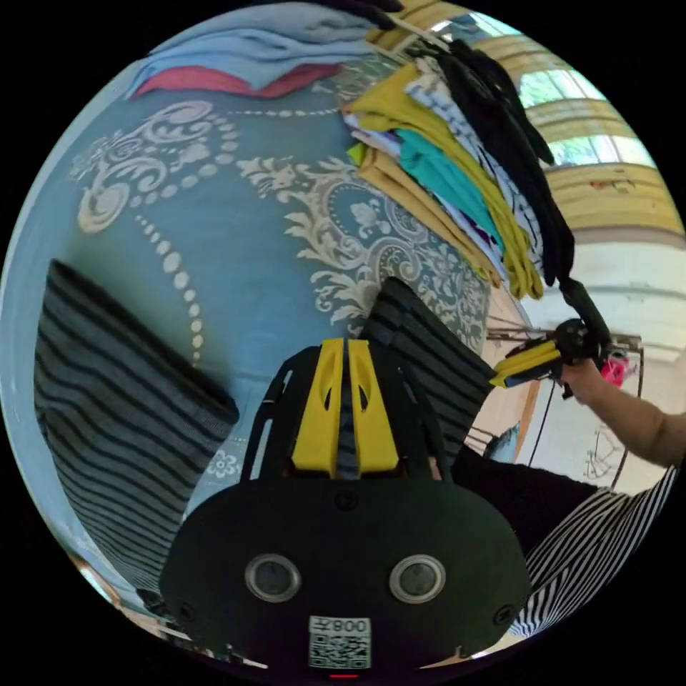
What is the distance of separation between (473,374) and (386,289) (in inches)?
8.89

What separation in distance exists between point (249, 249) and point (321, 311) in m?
0.10

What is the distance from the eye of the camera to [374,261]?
0.793 ft

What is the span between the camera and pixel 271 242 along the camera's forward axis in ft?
0.61

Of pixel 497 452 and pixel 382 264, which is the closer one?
pixel 382 264

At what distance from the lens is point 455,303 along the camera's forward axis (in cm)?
31.9

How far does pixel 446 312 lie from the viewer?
31.0cm

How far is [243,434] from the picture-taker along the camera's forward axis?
19.2 cm

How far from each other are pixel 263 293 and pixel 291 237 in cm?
6.9

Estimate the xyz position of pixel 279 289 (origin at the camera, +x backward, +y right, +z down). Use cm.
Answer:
(-19.6, -7.0, -6.2)

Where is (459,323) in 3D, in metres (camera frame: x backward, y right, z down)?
(-0.328, 0.204, -0.046)

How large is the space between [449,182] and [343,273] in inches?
7.90

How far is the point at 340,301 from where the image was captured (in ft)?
0.74

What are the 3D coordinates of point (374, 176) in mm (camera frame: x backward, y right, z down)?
(-217, 39, -240)

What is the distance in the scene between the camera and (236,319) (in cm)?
18.1

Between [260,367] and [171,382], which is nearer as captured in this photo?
[171,382]

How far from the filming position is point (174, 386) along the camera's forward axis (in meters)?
0.14

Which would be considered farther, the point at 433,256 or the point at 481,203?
the point at 433,256

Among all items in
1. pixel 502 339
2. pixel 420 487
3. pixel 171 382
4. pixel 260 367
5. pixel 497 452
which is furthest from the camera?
pixel 502 339

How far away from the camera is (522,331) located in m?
1.19

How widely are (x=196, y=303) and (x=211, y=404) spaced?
9.8cm

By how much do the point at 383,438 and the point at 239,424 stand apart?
18.2 cm

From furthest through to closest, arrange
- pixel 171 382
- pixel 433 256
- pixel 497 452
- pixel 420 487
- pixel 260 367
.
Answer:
pixel 497 452, pixel 433 256, pixel 260 367, pixel 171 382, pixel 420 487
